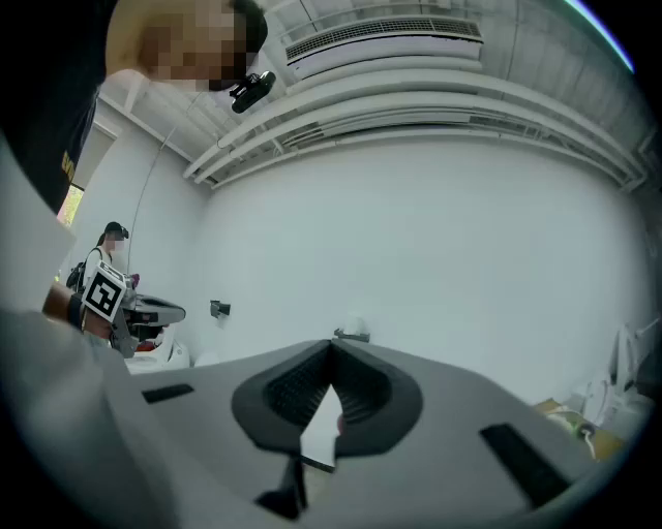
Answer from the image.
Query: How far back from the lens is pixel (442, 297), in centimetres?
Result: 66.9 cm
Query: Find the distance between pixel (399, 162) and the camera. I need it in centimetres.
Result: 92.0 cm
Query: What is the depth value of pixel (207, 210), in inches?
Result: 68.5 in
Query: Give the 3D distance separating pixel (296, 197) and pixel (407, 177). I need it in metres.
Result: 0.812 m
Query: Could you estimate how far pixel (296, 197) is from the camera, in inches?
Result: 45.5 in
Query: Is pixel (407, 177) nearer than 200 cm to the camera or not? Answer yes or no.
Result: yes
